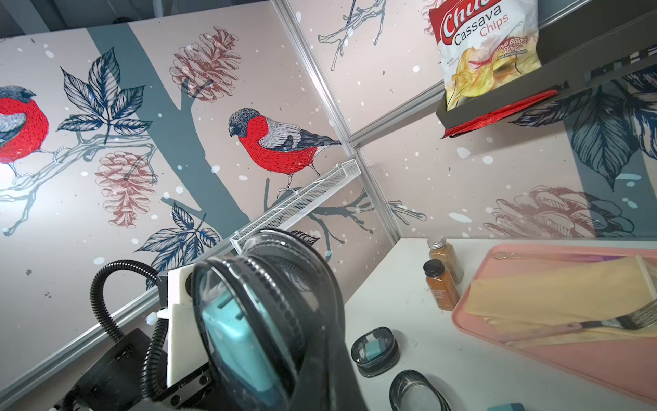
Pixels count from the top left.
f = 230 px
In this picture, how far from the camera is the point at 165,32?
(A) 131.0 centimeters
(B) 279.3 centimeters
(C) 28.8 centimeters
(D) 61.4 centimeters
D

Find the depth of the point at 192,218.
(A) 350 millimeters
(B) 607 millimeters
B

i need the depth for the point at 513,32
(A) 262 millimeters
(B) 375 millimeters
B

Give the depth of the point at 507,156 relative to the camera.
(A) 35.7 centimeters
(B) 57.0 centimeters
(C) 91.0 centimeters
B

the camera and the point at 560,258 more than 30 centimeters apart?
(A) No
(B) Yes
B

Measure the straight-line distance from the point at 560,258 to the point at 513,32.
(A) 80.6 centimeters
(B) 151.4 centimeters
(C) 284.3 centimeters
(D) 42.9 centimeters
D

